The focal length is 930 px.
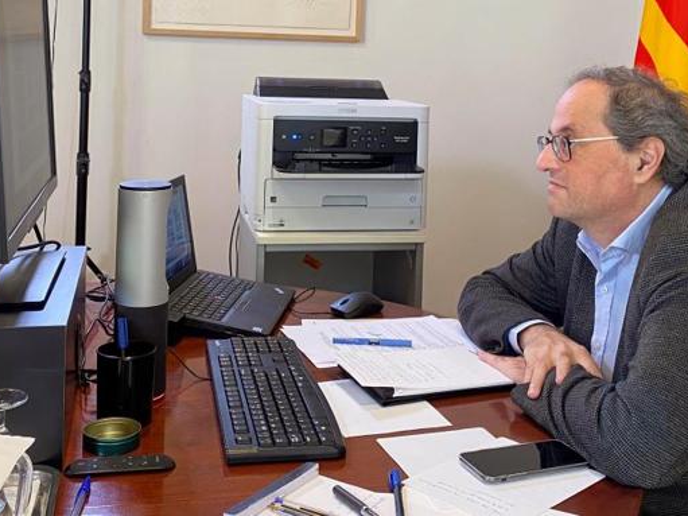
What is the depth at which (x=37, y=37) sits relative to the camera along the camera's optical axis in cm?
152

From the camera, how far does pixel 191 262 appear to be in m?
1.98

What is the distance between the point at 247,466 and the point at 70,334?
280mm

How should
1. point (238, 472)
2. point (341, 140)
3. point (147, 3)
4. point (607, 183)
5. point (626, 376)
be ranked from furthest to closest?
1. point (147, 3)
2. point (341, 140)
3. point (607, 183)
4. point (626, 376)
5. point (238, 472)

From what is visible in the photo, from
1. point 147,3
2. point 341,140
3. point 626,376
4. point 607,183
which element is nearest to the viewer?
point 626,376

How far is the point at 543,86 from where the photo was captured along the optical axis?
3324 mm

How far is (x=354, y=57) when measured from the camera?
3.15 m

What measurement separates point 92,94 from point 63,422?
2074 mm

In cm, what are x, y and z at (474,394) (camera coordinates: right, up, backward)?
(21, -22, -146)

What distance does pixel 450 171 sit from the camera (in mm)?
3307

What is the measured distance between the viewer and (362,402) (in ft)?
4.56

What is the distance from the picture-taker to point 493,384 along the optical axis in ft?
4.84

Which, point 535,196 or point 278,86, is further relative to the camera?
point 535,196

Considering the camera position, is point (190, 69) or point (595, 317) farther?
point (190, 69)

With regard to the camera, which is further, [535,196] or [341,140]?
[535,196]

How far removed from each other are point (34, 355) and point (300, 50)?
2.21m

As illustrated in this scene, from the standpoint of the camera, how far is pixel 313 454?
3.84ft

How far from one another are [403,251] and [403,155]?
0.30m

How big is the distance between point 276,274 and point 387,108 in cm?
75

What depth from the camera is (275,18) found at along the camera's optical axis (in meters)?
3.07

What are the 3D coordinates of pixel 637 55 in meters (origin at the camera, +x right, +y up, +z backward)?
(0.94, 0.65, -2.95)

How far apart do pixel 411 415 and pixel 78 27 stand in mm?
2066

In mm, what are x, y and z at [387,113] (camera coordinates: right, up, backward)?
(116, 387, -2489)
